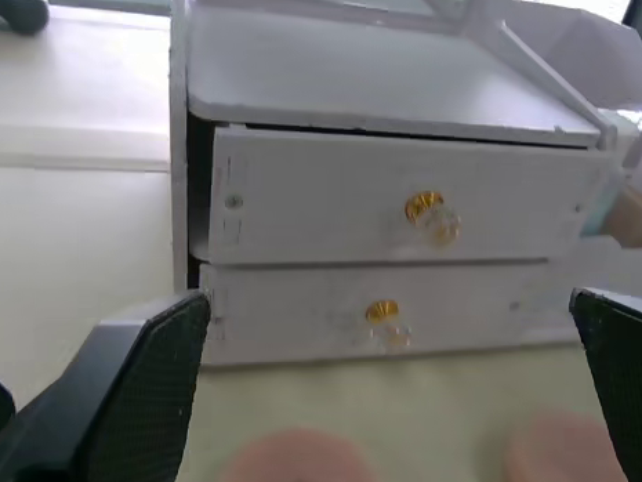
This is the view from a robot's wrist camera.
What's the 3D distance the small gold knob at pixel (425, 211) to pixel (318, 381)? Reply in plain English.
Answer:
Just about 3.6 inches.
Can you estimate how far pixel (441, 51) is from pixel (247, 457)? Reply in plain English.
Answer:
About 7.6 inches, straight-line.
Estimate the camera's range to pixel (514, 43). Reply in plain English.
Answer:
Looks like 10.3 inches.
Check whether the distance from the camera to the small gold knob at pixel (425, 211) is below 3 inches.
Answer:
no
Checking: how far is pixel (573, 305) from my camera right now? Reply in plain English.
Answer:
Close to 3.9 inches.
Work out whether pixel (318, 381) or pixel (247, 457) is the more distant one. Reply in plain English.
Answer:
pixel (318, 381)
Which is farther away in this picture, pixel (441, 51) or pixel (334, 431)? Reply in plain English.
Answer:
Pixel (441, 51) sits farther back.
Is the separation between pixel (177, 176) and the camera under 10 inches?
Answer:
yes
